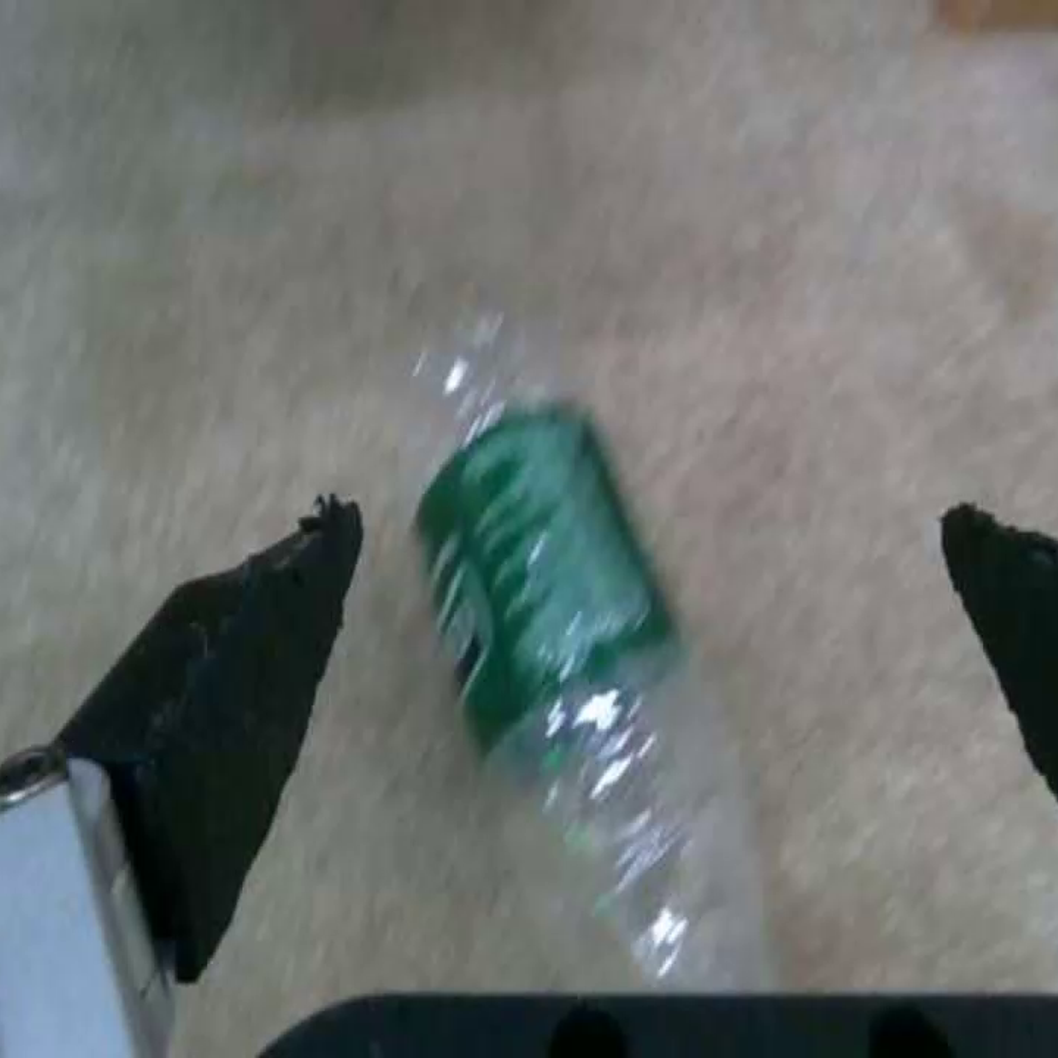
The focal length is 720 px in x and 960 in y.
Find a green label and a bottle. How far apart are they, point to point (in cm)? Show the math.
Green label: at (548, 597), depth ~ 16.0 cm
Bottle: at (592, 717), depth ~ 16.0 cm
Offset in the image plane ~ 2.2 cm
Depth offset = 16.0 - 16.0 = 0.0 cm
Straight-line distance = sqrt(offset in the image plane**2 + depth offset**2) = sqrt(2.2**2 + 0.0**2) = 2.2 cm
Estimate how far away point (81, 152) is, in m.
0.25
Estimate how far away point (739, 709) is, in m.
0.22
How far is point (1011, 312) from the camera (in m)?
0.32
